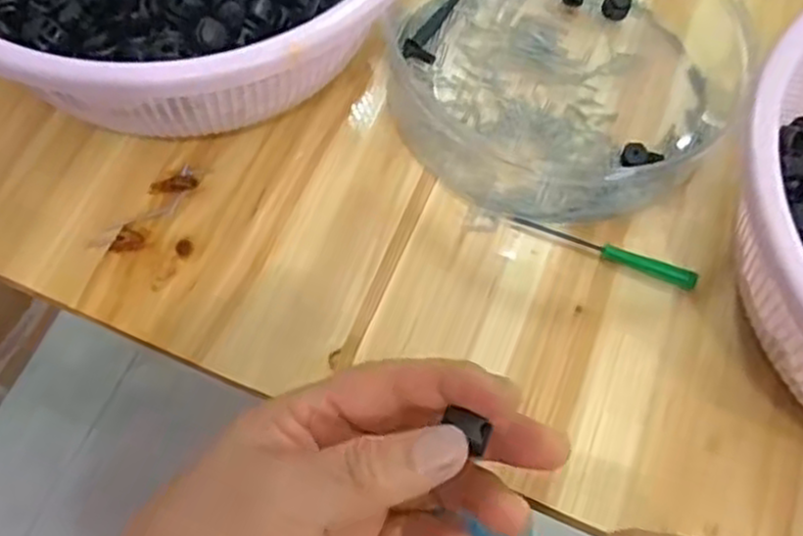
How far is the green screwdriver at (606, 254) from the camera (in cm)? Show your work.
Edge pixels: (509, 221), (697, 283)
Physical span across the line of sight ~ 10.5 cm
Apparent span = sqrt((697 - 509)**2 + (283 - 221)**2) = 198 px
Focal length ~ 760 px
Distance from the camera = focal length * physical span / apparent span = 760 * 10.5 / 198 = 40.3 cm
